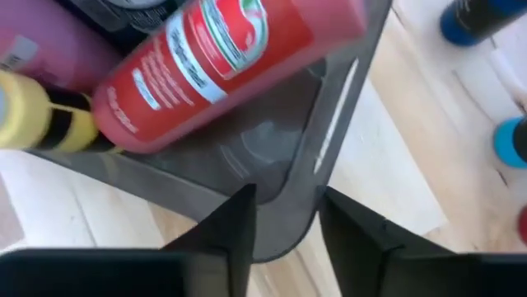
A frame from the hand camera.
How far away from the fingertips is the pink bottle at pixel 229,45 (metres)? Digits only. 0.06
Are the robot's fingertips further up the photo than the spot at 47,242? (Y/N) Y
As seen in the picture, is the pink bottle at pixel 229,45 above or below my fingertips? above
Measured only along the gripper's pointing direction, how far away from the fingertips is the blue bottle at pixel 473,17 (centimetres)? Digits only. 8
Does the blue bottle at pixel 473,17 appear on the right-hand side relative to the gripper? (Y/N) Y
